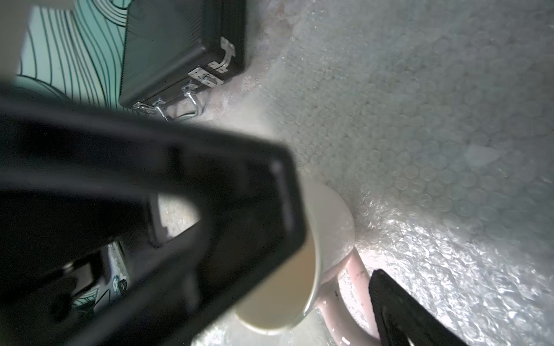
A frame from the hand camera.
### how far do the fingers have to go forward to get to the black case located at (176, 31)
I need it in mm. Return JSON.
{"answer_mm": 265}

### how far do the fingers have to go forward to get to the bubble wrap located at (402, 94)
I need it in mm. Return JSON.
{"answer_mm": 114}

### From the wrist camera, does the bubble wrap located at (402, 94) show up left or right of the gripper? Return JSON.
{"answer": "right"}

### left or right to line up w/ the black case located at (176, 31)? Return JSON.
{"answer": "left"}

